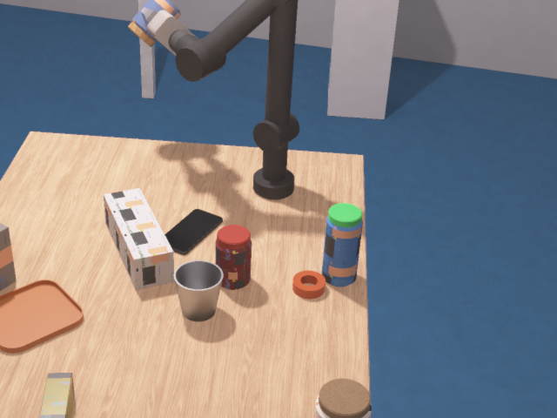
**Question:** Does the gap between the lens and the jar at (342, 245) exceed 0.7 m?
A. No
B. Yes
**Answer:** B. Yes

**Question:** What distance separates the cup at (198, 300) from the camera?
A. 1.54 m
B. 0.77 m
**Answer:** A. 1.54 m

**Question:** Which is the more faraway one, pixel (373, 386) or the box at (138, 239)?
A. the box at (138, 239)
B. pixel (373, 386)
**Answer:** B. pixel (373, 386)

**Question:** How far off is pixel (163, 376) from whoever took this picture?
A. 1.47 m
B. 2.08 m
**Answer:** A. 1.47 m

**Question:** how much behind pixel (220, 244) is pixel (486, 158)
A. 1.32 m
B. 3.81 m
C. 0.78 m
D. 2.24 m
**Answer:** D. 2.24 m

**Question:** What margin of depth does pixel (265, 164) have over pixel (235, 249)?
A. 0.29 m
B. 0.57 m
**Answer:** A. 0.29 m

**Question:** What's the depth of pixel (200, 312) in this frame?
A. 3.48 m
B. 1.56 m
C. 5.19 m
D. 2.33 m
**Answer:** B. 1.56 m

